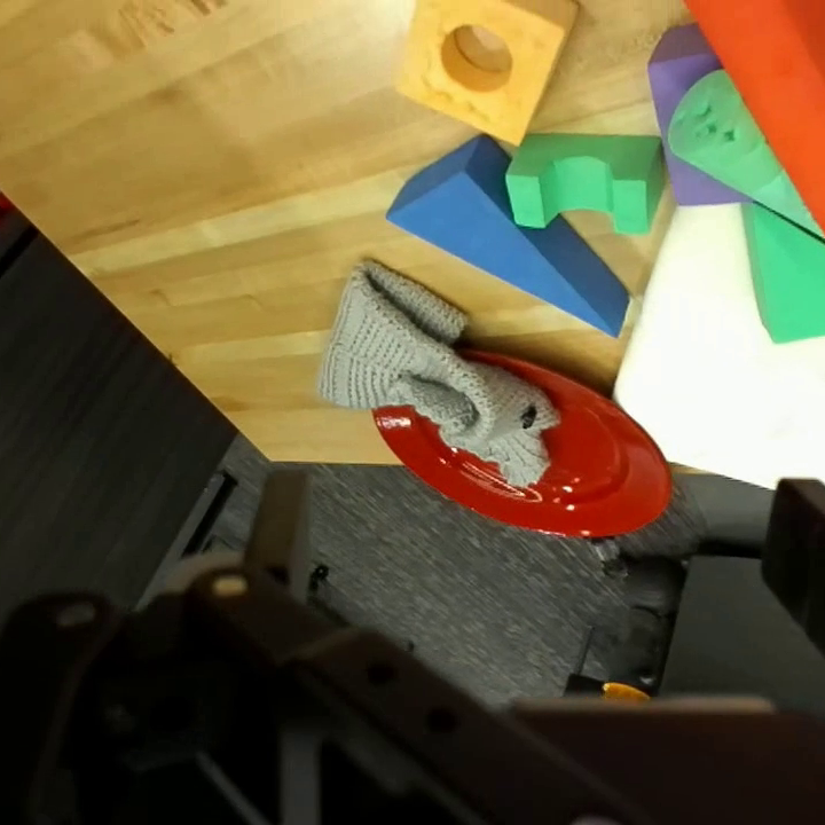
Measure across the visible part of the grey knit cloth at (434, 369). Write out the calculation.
Physical size ≈ 19.4 cm
Edge pixels: (333, 323), (555, 424)
Size in pixels = √((555 − 333)² + (424 − 323)²) = 244 px
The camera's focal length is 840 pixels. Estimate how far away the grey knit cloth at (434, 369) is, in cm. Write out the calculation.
Distance from the camera = focal length × physical size / size in pixels = 840 × 19.4 / 244 = 66.8 cm
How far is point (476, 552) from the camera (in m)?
3.595
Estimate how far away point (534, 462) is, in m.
0.724
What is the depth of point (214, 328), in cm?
81.1
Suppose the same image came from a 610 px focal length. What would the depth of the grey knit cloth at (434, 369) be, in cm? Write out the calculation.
Distance from the camera = focal length × physical size / size in pixels = 610 × 19.4 / 244 = 48.5 cm
